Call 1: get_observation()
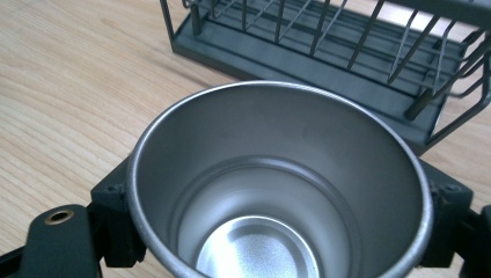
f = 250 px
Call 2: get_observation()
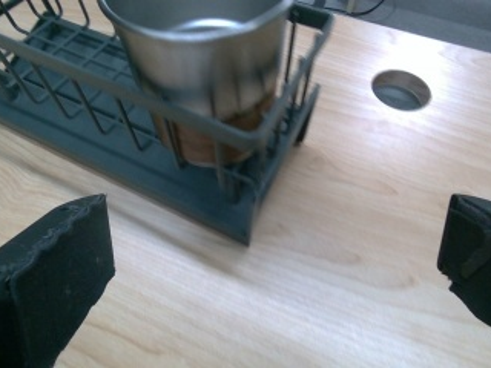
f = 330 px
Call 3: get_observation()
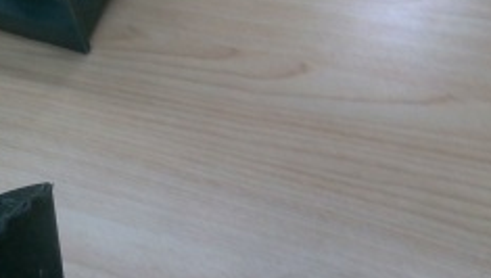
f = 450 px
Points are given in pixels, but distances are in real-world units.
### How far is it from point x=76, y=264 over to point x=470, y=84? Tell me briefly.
Best guess: 7.2 inches.

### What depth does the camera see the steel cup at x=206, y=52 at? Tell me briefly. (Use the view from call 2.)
The steel cup at x=206, y=52 sits about 4.8 inches away.

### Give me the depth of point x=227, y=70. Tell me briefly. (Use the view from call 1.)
I'd say 8.6 inches.

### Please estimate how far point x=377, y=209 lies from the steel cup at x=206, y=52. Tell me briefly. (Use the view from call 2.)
About 6.2 inches, straight-line.

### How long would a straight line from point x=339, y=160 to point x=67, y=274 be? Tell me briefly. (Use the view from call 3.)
I'd say 4.4 inches.

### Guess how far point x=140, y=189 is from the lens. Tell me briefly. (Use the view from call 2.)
8.7 inches.

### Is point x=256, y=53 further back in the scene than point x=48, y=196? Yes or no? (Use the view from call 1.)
yes

